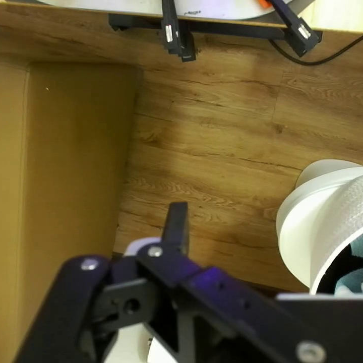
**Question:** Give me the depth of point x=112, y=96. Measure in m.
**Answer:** ~1.08m

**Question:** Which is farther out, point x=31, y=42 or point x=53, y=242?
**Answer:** Point x=31, y=42

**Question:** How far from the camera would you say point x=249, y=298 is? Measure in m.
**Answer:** ~0.09m

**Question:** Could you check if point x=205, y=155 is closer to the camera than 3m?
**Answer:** Yes

